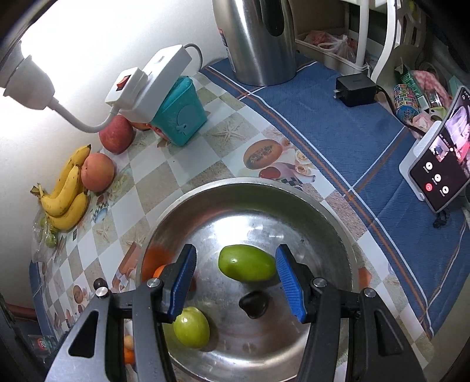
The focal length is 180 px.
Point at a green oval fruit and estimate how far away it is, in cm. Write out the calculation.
Position in the image: (247, 263)
Edge pixels: (247, 244), (247, 283)
Size in the image = 283 - 244 = 39 px
Physical size ≈ 3.7 cm
Depth = focal length * physical size / size in the image = 180 * 3.7 / 39 = 17.1 cm
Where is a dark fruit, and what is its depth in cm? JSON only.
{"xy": [254, 303], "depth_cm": 15.2}
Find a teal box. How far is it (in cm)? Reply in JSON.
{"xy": [182, 115], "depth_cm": 22.0}
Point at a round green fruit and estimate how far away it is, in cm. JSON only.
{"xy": [191, 326], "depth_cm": 14.7}
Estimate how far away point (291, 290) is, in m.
0.078
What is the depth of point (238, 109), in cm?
26.1
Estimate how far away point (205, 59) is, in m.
0.325
